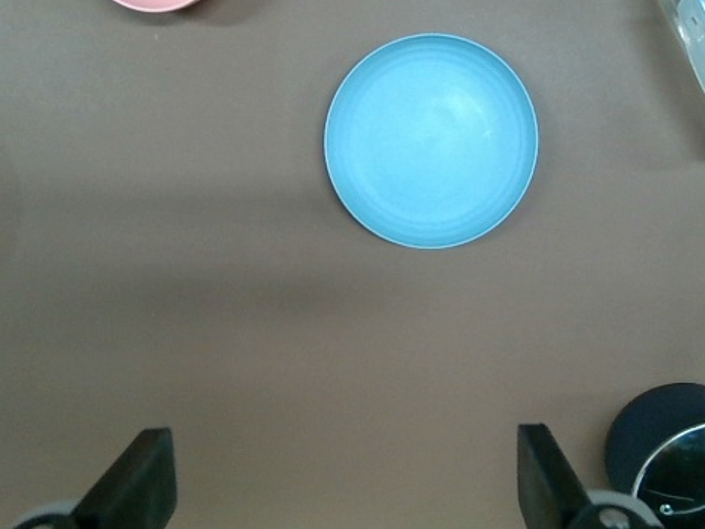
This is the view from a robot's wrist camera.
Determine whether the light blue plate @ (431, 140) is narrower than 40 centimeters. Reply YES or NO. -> YES
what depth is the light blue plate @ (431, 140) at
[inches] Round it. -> 22
